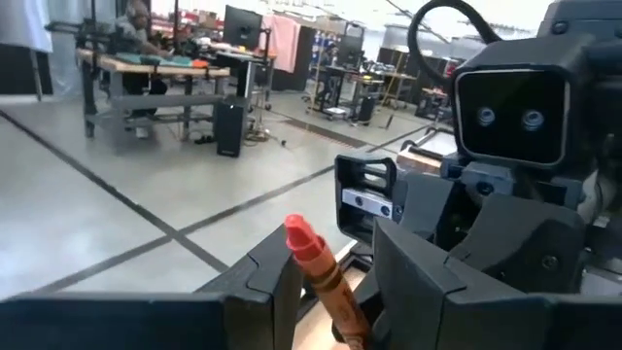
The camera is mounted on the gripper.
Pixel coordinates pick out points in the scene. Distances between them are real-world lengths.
As the crow flies, the spot at x=462, y=41 to the spot at x=196, y=209 is 5.25 m.
Of the spot at x=256, y=269 and the spot at x=196, y=209, the shallower in depth is the spot at x=256, y=269.
Of the spot at x=342, y=297 and the spot at x=86, y=287, the camera is farther from the spot at x=86, y=287.
Relative to the camera, the spot at x=462, y=41 sits at a depth of 5.38 m.
The depth at the spot at x=130, y=141 is 3.44 m.
The z-distance from the camera to the spot at x=422, y=148 is 1.79 m.
Between the spot at x=342, y=297 and the spot at x=256, y=269, the distance is 0.03 m.
The direct distance between the spot at x=130, y=141 and the spot at x=86, y=287 works out to 2.29 m.
